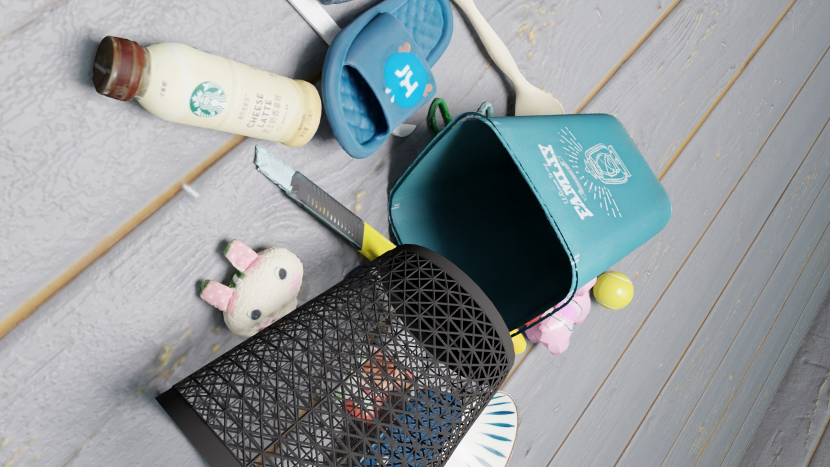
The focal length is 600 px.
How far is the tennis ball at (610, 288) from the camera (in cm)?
101.2
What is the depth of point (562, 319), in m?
0.83
